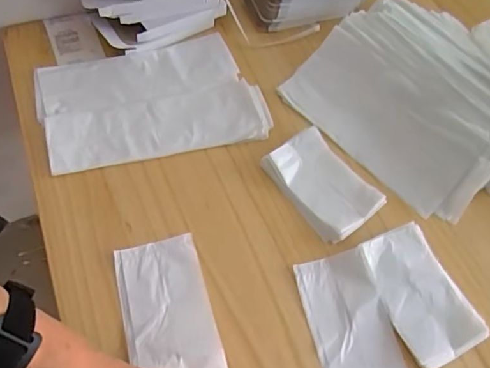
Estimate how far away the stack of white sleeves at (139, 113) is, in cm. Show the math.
Endpoints: (43, 126), (258, 87)
Physical size: about 27.8 cm
Size in pixels = sqrt((258 - 43)^2 + (126 - 87)^2) = 219 px
Focal length: about 470 px
Distance = focal length * physical size / size in pixels = 470 * 27.8 / 219 = 59.7 cm
